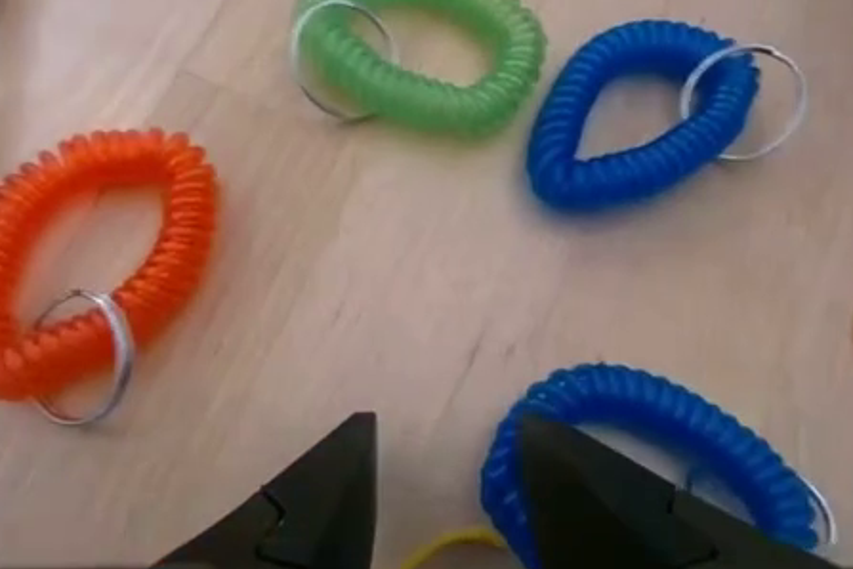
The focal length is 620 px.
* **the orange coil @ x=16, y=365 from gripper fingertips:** 77 millimeters.
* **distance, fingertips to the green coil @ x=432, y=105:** 70 millimeters.
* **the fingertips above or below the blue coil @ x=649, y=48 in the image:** Below.
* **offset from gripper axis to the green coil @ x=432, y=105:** Left: 3 millimeters and up: 55 millimeters.
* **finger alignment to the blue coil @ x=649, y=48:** Right: 46 millimeters and up: 67 millimeters.
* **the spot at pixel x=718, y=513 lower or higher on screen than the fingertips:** Lower.
